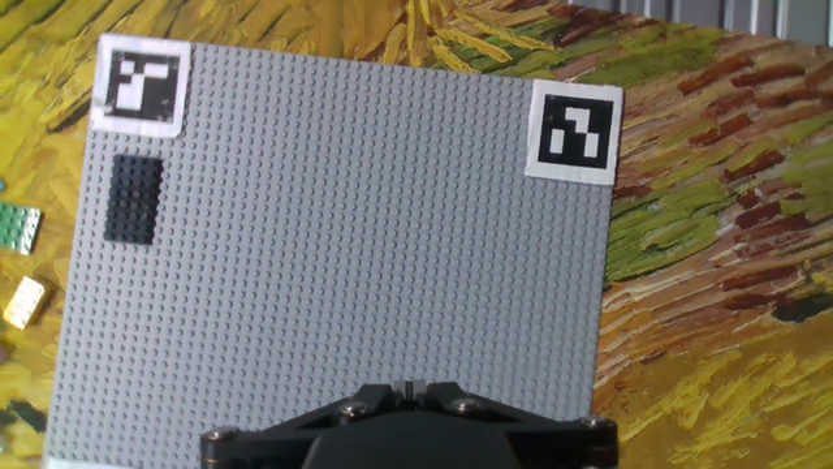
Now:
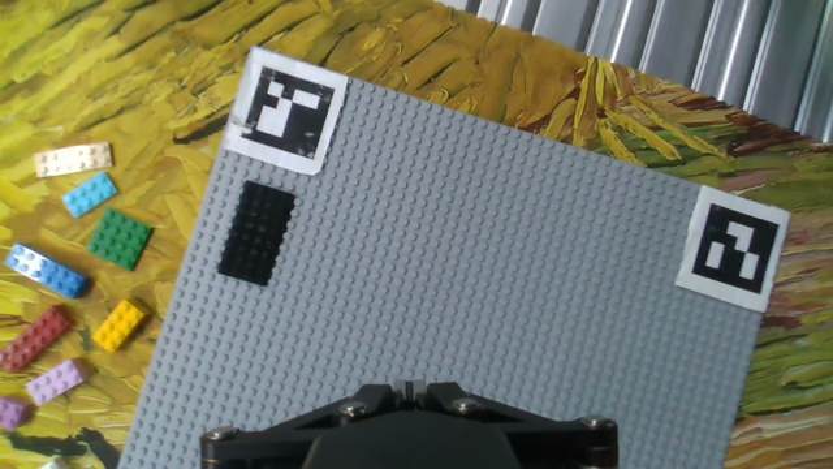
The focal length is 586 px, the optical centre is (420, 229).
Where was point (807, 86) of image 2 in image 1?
out of view
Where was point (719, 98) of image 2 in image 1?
out of view
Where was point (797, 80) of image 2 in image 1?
out of view
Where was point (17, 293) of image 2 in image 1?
out of view
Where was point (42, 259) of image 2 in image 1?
out of view
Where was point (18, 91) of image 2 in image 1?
out of view
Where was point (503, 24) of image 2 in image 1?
out of view
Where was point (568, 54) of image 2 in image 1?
out of view
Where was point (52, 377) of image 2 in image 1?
out of view
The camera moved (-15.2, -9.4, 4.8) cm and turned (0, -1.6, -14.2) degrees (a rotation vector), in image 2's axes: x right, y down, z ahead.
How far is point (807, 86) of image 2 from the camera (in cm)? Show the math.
In image 1: out of view, so can't triangulate
Depth by eye ~ 38.5 cm
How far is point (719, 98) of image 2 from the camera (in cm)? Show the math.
In image 1: out of view, so can't triangulate
Depth by eye ~ 38.6 cm
